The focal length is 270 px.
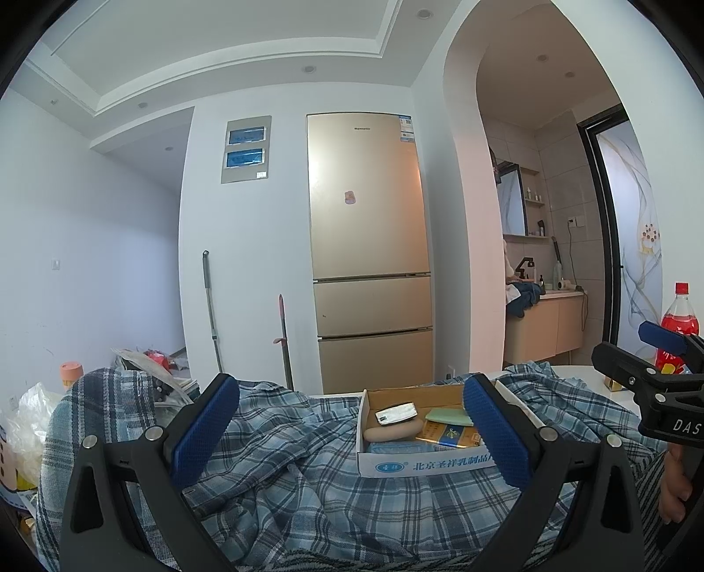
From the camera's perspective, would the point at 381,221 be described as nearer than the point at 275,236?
Yes

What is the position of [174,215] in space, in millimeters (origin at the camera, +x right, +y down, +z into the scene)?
(-2465, -1130, 3040)

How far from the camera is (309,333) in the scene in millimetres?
1632

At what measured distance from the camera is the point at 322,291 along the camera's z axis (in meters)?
1.126

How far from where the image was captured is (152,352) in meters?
2.281

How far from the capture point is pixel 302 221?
1.589 meters

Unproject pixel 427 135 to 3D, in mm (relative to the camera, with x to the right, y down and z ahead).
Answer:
(508, -1085, 1533)

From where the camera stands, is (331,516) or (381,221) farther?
(381,221)

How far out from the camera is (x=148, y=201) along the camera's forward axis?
246.2 centimetres

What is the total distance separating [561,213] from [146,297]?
14.073ft

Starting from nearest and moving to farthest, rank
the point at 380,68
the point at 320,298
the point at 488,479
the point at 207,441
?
the point at 207,441
the point at 488,479
the point at 320,298
the point at 380,68

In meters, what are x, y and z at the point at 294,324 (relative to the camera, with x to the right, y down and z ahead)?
(-0.348, 0.168, 1.619)

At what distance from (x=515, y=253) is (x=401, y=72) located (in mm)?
1590

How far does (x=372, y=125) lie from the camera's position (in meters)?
1.098

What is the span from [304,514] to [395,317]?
1009mm

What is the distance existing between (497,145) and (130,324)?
394.1 cm

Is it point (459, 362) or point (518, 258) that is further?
point (518, 258)

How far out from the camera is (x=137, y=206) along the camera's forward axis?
7.452 feet

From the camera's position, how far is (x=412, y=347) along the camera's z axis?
1.176m

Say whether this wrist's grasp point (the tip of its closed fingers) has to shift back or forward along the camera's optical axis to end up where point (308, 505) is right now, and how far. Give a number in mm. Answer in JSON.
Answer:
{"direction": "forward", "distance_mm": 67}

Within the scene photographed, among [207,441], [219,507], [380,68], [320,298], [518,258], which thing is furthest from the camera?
[518,258]

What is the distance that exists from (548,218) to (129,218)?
4155 mm

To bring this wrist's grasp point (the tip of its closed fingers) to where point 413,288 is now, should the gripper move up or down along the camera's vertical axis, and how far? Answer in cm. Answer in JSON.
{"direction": "up", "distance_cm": 7.0}

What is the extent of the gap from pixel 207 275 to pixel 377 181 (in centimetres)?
115.9

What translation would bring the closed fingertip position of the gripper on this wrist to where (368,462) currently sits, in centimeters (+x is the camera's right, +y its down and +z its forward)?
(1.8, 14.6, 12.5)

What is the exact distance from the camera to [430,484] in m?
0.240

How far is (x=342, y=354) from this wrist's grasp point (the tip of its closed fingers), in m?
1.041
